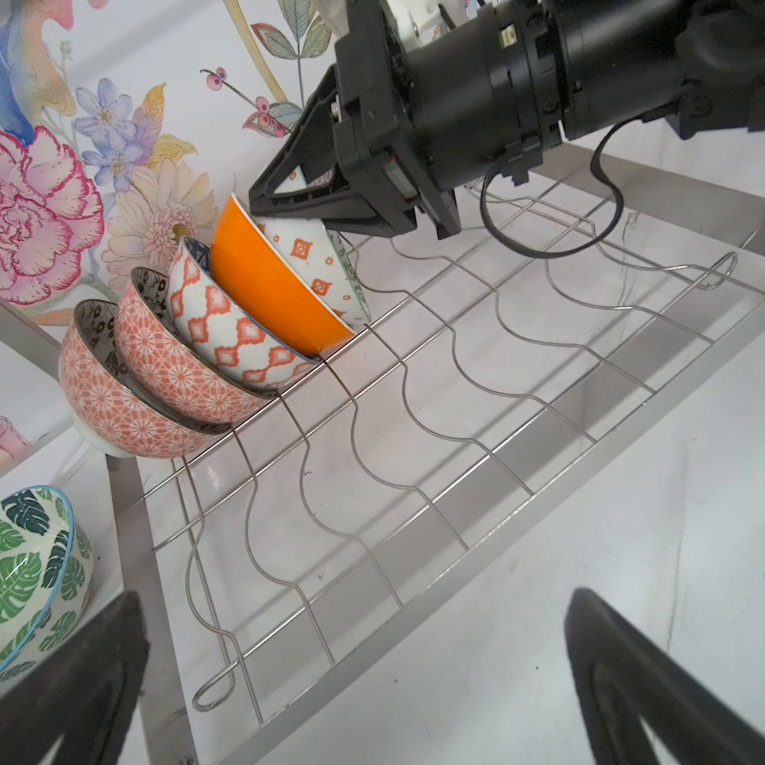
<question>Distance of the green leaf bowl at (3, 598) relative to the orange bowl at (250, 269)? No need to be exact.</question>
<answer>Measured in 3D, the distance from the orange bowl at (250, 269) to the green leaf bowl at (3, 598) is 12 inches.</answer>
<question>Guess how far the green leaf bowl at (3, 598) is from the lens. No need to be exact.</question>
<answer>The depth of the green leaf bowl at (3, 598) is 12 inches.</answer>
